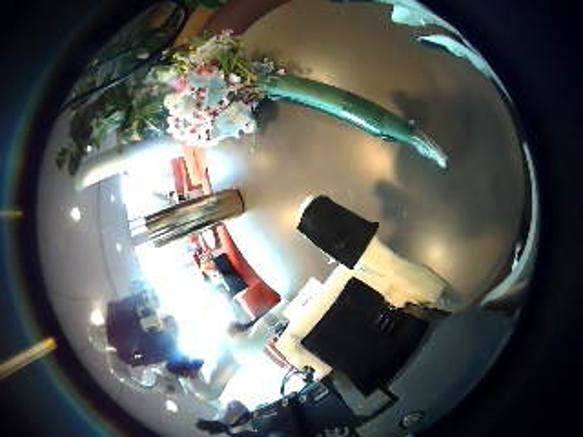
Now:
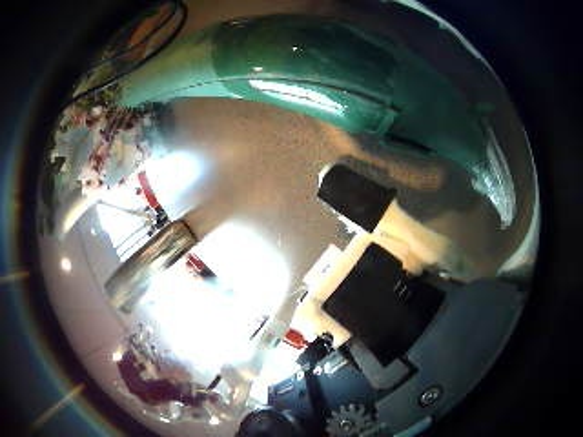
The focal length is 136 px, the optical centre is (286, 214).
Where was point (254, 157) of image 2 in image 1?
[333, 143]
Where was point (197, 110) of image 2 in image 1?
[303, 114]
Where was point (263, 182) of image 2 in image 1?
[334, 155]
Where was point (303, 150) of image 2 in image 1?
[356, 142]
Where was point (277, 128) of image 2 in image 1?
[347, 133]
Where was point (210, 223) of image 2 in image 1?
[276, 186]
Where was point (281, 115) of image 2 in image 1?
[350, 128]
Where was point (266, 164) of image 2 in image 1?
[338, 146]
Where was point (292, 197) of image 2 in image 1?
[347, 162]
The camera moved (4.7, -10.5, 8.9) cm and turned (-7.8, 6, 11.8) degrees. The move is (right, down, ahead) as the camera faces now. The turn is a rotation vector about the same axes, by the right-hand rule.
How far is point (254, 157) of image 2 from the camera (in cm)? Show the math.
Match in image 1: (333, 143)
Lens distortion: too large to triangulate
Depth ≈ 8.6 cm
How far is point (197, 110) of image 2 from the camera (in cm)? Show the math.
Match in image 1: (303, 114)
Lens distortion: too large to triangulate
Depth ≈ 8.5 cm
